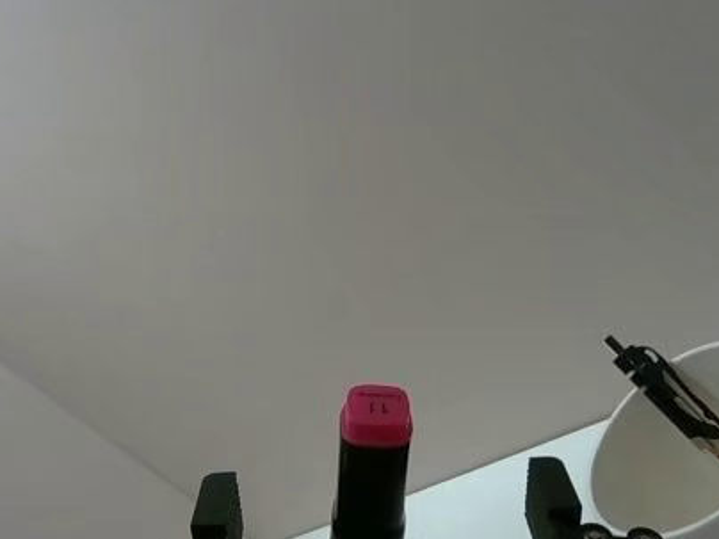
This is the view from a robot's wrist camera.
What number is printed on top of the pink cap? It looks like 11, upside down.
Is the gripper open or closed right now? The gripper is open, with its two fingers spread apart.
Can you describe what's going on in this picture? A black marker-like object with a pink cap stands upright between two dark gripper fingers at the bottom of the view. To the right is a round white container with a black item sticking out of it. Plain grey surfaces fill most of the background.
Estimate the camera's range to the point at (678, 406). 283 mm
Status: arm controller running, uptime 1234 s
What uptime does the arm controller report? 1234 s
